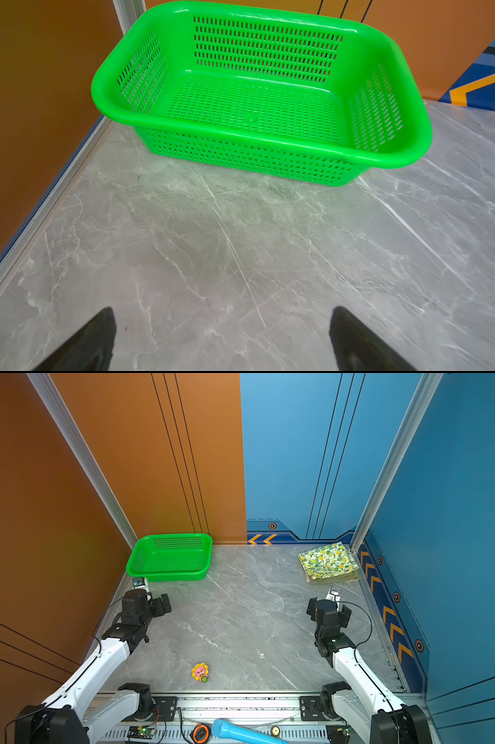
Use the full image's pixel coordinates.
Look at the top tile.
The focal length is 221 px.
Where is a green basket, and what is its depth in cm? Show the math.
Pixel: (242, 155)
Edges: (104, 61), (428, 118)
Size in pixels = √((428 - 104)² + (118 - 61)²) = 329 px
Real size ≈ 36.8 cm
Distance = focal length · real size / size in pixels = 221 · 36.8 / 329 = 24.7 cm
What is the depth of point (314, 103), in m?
0.382
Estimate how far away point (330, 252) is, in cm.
26.2
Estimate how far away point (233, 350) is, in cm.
21.3
